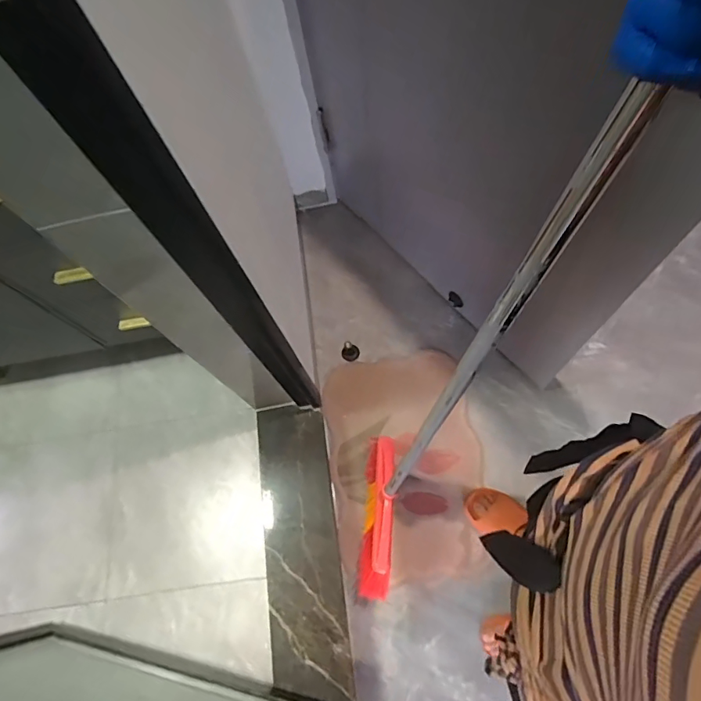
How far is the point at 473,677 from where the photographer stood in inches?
39.94

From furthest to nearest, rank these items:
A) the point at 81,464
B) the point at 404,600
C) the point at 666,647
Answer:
the point at 81,464, the point at 404,600, the point at 666,647

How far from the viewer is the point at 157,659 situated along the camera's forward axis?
962mm

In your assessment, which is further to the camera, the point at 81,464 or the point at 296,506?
the point at 81,464

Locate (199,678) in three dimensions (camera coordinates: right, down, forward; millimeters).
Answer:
(-302, 655, 931)

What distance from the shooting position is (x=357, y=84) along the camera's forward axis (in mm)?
1122

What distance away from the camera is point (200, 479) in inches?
45.91

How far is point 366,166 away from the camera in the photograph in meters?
1.348

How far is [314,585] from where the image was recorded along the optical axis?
101.6 centimetres

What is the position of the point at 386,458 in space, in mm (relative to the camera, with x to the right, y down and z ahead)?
(75, 225, 967)

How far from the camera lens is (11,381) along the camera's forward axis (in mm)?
1323

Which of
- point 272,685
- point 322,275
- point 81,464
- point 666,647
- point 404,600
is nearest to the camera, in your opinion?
point 666,647

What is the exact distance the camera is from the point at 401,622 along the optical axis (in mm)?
1067

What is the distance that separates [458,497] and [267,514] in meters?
0.465

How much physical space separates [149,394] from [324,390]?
46.4cm

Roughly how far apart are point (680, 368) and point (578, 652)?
3.801 ft

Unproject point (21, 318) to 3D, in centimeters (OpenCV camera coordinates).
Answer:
(-68.9, -6.8, 97.6)

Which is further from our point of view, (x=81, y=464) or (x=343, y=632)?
(x=81, y=464)

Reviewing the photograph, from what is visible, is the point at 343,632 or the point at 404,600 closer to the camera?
the point at 343,632

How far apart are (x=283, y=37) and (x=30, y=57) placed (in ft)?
2.814

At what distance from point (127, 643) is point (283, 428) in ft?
1.814

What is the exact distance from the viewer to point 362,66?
1.078 meters

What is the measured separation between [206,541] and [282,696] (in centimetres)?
35.6
